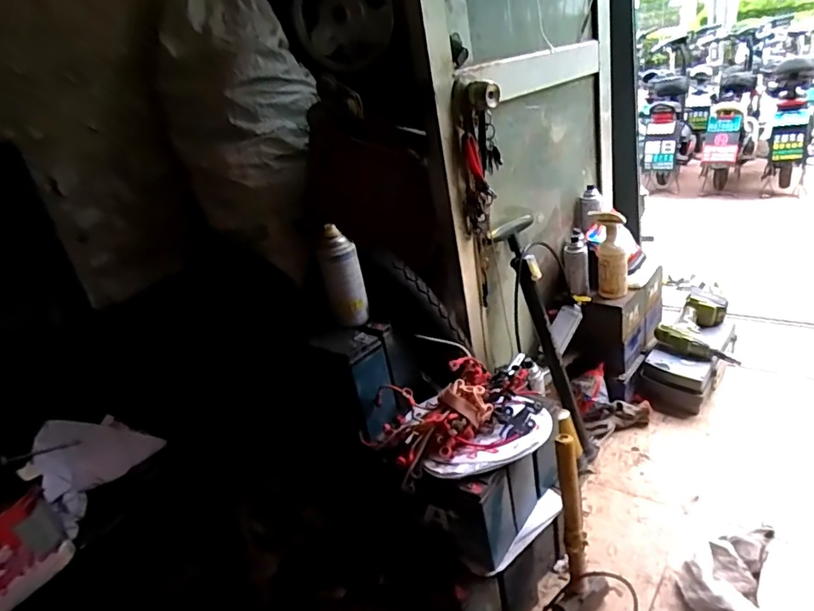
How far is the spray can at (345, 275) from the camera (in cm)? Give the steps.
Endpoints: (329, 223), (355, 326)
Real span ≈ 18.4 cm
Apparent span = √((355 - 329)² + (326 - 223)²) = 106 px
Focal length ≈ 520 px
Depth = focal length × real span / apparent span = 520 × 18.4 / 106 = 90.3 cm
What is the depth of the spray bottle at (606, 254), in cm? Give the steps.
Endpoints: (607, 211), (616, 299)
Real span ≈ 22.5 cm
Apparent span = √((616 - 607)² + (299 - 211)²) = 88 px
Depth = focal length × real span / apparent span = 520 × 22.5 / 88 = 133.0 cm
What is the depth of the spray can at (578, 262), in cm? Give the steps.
Endpoints: (573, 229), (578, 295)
Real span ≈ 17.8 cm
Apparent span = √((578 - 573)² + (295 - 229)²) = 66 px
Depth = focal length × real span / apparent span = 520 × 17.8 / 66 = 140.2 cm
